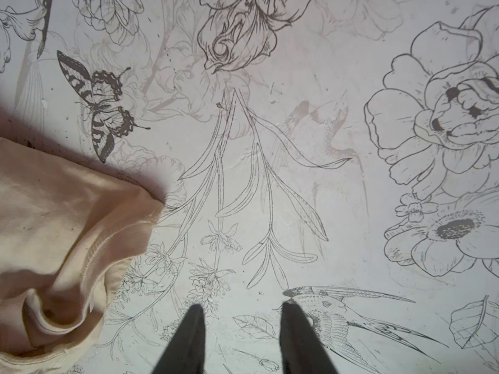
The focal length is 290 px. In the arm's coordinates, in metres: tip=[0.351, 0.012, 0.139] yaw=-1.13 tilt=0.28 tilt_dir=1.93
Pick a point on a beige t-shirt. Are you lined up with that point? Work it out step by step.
Beige t-shirt: pixel (29, 226)
Where the gripper would land: (296, 155)
Offset right in the picture: about -0.211 m
Offset up in the picture: about -0.066 m
Picture right, in the arm's axes = (cos(yaw), sin(yaw)) = (cos(-1.13), sin(-1.13)) = (0.427, -0.904)
Picture up, in the arm's axes = (-sin(yaw), cos(yaw)) = (0.904, 0.427)
Move = offset right * picture right + offset up * picture up = -0.211 * (0.427, -0.904) + (-0.066) * (0.904, 0.427) = (-0.150, 0.163) m
Goal = tip + move = (0.351, 0.012) + (-0.150, 0.163) = (0.201, 0.175) m
Length of the move = sqrt((-0.150)^2 + 0.163^2) = 0.222 m
Lined up (within 0.02 m)? 0.222 >= 0.02, so no
